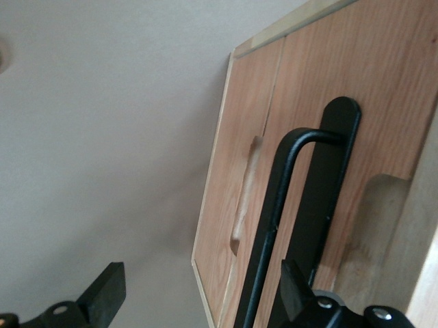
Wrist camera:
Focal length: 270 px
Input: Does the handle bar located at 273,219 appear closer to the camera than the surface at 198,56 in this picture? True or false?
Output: true
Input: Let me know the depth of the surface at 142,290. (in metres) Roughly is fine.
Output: ~0.42 metres
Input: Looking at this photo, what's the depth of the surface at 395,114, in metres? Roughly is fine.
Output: ~0.12 metres
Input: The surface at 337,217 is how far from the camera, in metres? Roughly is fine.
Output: ~0.14 metres
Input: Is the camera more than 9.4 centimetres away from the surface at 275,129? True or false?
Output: true
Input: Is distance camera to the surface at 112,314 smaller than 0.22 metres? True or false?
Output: true
